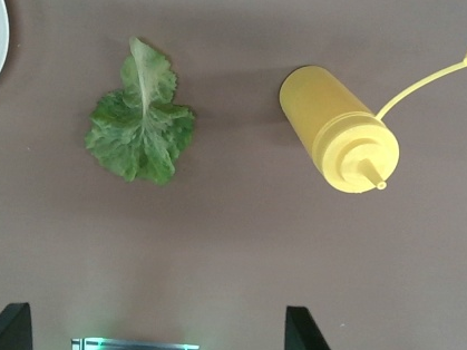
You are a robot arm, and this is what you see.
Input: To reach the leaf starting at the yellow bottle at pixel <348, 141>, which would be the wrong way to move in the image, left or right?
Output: right
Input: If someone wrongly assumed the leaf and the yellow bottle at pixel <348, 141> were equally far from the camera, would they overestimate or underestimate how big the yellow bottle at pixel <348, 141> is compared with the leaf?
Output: overestimate
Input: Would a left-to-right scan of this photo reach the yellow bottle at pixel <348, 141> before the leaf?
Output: no
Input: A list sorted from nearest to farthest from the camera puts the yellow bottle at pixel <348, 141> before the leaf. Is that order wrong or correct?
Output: correct
